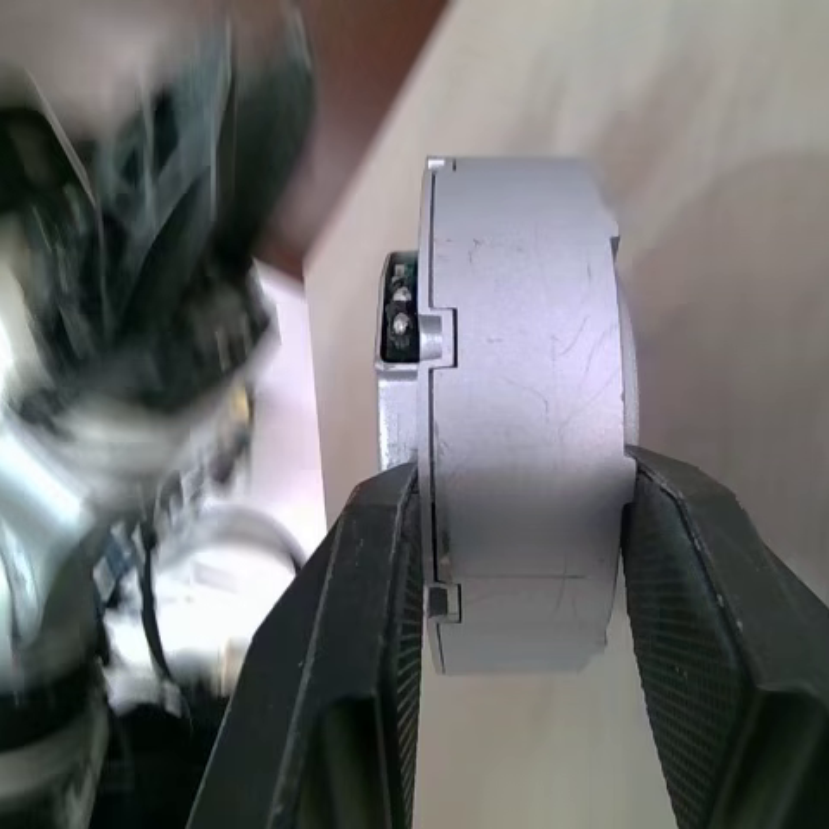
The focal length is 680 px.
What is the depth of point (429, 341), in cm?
9.3
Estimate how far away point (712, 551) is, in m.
0.07
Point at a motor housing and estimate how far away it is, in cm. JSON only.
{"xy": [520, 415], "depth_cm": 8.9}
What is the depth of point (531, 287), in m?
0.10
